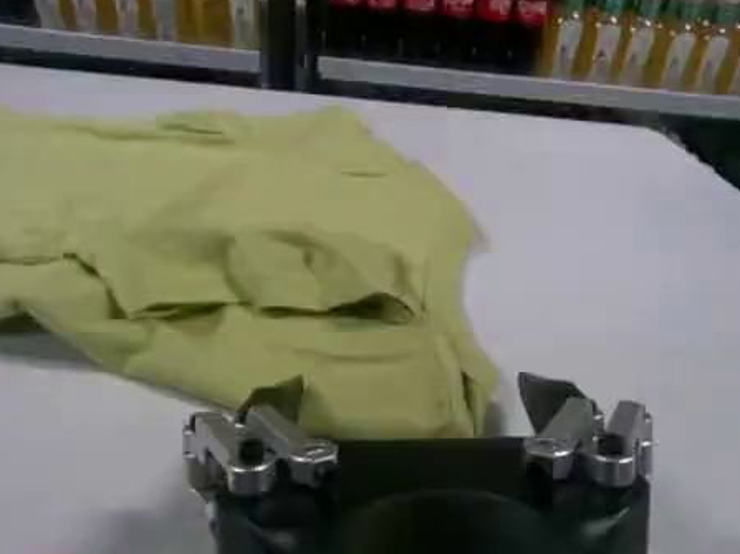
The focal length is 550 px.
Operator: i need the depth for pixel column 164, row 22
I need it in metres. Return JSON.
Robot: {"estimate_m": 1.055}
Operator: How far away does pixel column 677, row 343 sit from the point where this was shot, in metres? Return JSON.
Robot: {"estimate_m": 0.282}
Operator: Tell me which of the shirt near column 181, row 234 and pixel column 696, row 23 is more distant from the lens. Return JSON.
Robot: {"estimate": "pixel column 696, row 23"}
Operator: So how far away from us is pixel column 350, row 138 in this picture, in metres? Return JSON.
Robot: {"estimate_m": 0.489}
